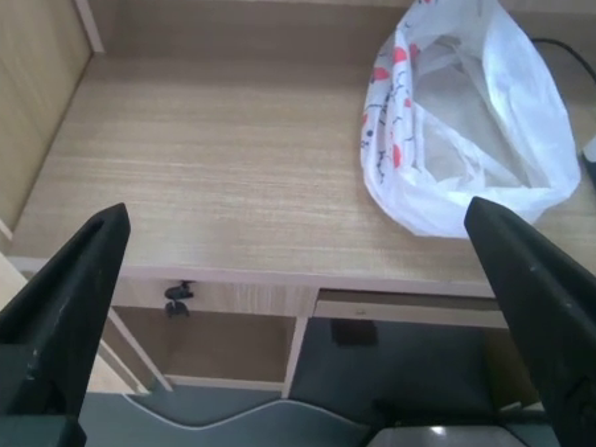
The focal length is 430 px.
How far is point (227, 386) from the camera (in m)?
1.02
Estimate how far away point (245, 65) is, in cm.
58.4
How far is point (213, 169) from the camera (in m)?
0.48
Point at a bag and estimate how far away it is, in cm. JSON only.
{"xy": [467, 114], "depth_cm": 52.0}
